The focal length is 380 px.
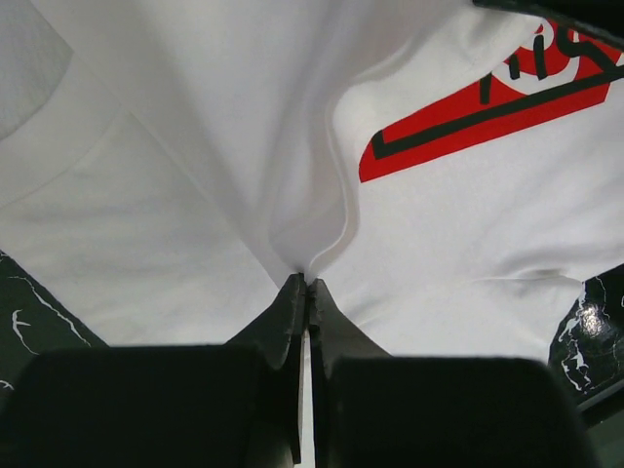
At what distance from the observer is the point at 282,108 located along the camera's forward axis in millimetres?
175

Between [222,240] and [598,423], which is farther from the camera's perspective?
[598,423]

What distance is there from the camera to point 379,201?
0.203m

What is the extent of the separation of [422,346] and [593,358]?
16.2cm

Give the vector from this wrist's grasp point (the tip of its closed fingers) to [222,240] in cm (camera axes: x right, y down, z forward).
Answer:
(-4.3, -1.8, 4.0)

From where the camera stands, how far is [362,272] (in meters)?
0.215

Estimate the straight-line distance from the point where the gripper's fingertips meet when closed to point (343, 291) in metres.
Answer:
0.070

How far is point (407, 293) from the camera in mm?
227

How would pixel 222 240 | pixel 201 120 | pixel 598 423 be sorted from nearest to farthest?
pixel 201 120 → pixel 222 240 → pixel 598 423

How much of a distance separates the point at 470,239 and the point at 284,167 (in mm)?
121

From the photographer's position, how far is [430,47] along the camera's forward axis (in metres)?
0.157

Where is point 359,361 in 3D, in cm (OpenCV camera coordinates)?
(0.4, 1.1, 3.4)

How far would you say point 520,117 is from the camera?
0.207 meters

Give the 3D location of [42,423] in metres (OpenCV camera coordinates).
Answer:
(-0.022, 0.015, 0.030)

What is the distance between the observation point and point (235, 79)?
0.546ft

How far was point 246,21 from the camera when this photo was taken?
0.159 metres

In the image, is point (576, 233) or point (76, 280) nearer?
point (76, 280)

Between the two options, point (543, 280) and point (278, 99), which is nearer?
point (278, 99)

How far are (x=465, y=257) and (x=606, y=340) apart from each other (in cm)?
16.7

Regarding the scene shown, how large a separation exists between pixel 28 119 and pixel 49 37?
3.3 cm

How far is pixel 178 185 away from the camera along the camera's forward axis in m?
0.176

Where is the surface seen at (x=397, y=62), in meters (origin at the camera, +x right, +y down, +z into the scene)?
(0.036, -0.076, 0.164)

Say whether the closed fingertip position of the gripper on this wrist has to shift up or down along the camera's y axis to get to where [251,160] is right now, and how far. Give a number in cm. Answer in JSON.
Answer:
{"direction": "up", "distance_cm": 5.6}

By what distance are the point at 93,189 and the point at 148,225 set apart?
28 millimetres

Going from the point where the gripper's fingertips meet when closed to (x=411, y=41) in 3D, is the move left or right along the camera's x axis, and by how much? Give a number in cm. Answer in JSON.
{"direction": "right", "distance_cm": 4.3}

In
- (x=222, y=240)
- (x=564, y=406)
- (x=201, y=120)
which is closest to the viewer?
(x=564, y=406)

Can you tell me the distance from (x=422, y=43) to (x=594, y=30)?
71 mm
